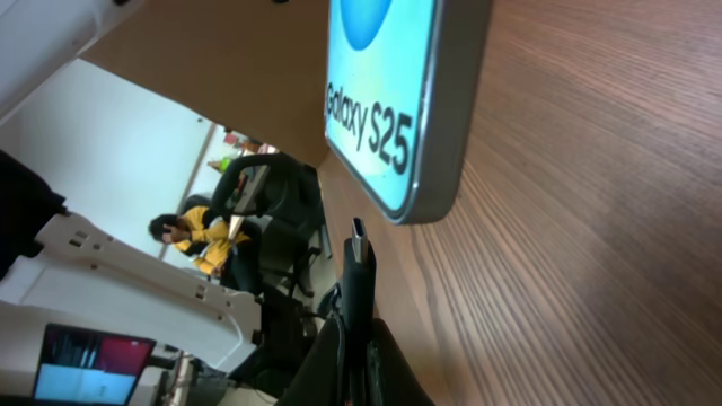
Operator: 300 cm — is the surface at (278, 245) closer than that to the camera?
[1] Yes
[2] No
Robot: [1]
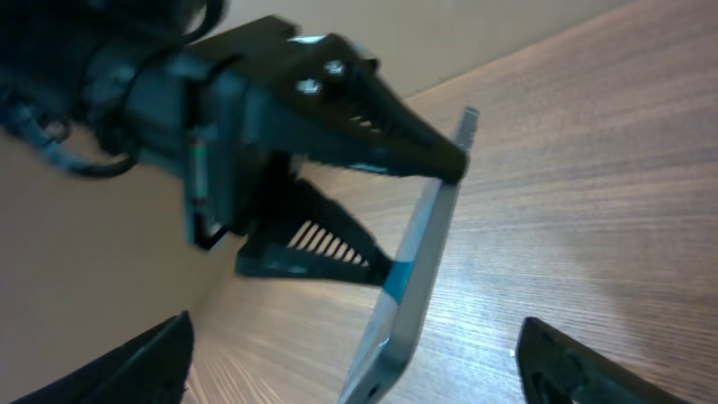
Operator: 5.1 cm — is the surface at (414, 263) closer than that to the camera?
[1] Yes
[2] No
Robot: [2]
